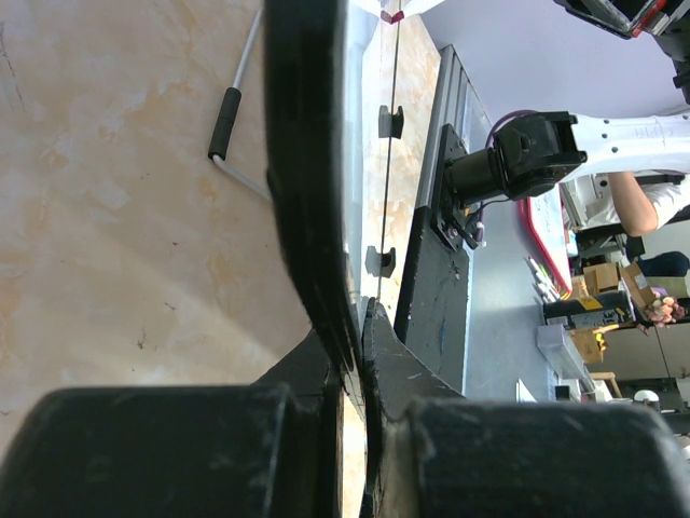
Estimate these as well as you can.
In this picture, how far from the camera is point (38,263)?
16.8 cm.
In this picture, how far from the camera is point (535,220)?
82.1 cm.
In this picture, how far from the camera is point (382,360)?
9.2 cm.
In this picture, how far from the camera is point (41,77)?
18.4 cm.
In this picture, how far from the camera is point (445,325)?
45.3 cm.
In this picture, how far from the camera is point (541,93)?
75.4 cm.
